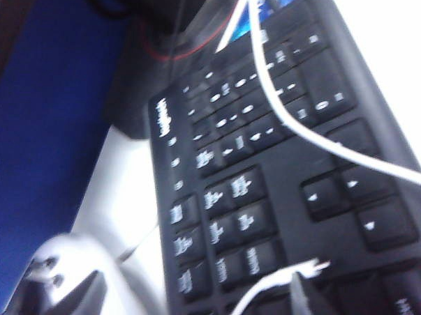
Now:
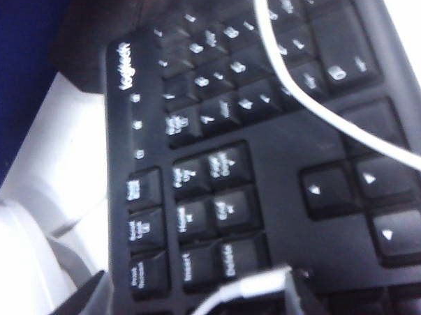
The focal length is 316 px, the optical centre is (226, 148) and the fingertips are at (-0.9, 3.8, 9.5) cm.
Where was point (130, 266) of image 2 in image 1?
[179, 276]
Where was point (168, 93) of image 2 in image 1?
[196, 134]
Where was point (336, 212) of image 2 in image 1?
[331, 213]
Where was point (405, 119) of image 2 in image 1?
[377, 134]
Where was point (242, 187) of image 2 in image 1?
[258, 201]
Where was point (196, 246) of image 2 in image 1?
[227, 253]
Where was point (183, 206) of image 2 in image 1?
[215, 222]
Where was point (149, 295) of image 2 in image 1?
[197, 296]
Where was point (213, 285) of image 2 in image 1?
[243, 283]
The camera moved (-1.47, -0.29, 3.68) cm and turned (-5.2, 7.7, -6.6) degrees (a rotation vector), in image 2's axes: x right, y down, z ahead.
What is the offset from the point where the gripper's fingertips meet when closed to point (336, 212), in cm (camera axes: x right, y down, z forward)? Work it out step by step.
Same point in image 1: (331, 213)
Lens distortion: small
Corrected for the turn = (331, 213) rotated by (5.2, -7.7, 6.6) degrees = (278, 191)
Disparity in x = 278 − 336 = -58 px
Pixels from centre = 278 − 226 = 52 px
Depth = (focal length × move right − pixels from centre × move ahead) ÷ disparity = (316 × (-1.47) − 52 × 3.68) ÷ (-58) = (-464.52 − 191.36) ÷ (-58) = -655.88 ÷ (-58) = 11.3 cm
Right of the camera = (x − centre x) × depth ÷ focal length = (336 − 226) × 11.3 ÷ 316 = 3.9 cm
Down from the camera = (y − centre y) × depth ÷ focal length = (212 − 148) × 11.3 ÷ 316 = 2.3 cm
Offset = (right, down, depth) − fingertips = (3.9, 2.3, 11.3) − (-0.9, 3.8, 9.5) = (4.8, -1.5, 1.8) cm
Between the fingers? no
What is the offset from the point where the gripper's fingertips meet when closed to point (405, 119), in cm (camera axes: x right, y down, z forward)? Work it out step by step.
Same point in image 1: (377, 134)
Lens distortion: small
Corrected for the turn = (377, 134) rotated by (5.2, -7.7, 6.6) degrees = (331, 121)
Disparity in x = 331 − 405 = -74 px
Pixels from centre = 331 − 226 = 105 px
Depth = (focal length × move right − pixels from centre × move ahead) ÷ disparity = (316 × (-1.47) − 105 × 3.68) ÷ (-74) = (-464.52 − 386.4) ÷ (-74) = -850.92 ÷ (-74) = 11.5 cm
Right of the camera = (x − centre x) × depth ÷ focal length = (405 − 226) × 11.5 ÷ 316 = 6.5 cm
Down from the camera = (y − centre y) × depth ÷ focal length = (119 − 148) × 11.5 ÷ 316 = -1.1 cm
Offset = (right, down, depth) − fingertips = (6.5, -1.1, 11.5) − (-0.9, 3.8, 9.5) = (7.4, -4.9, 2.0) cm
Between the fingers? no
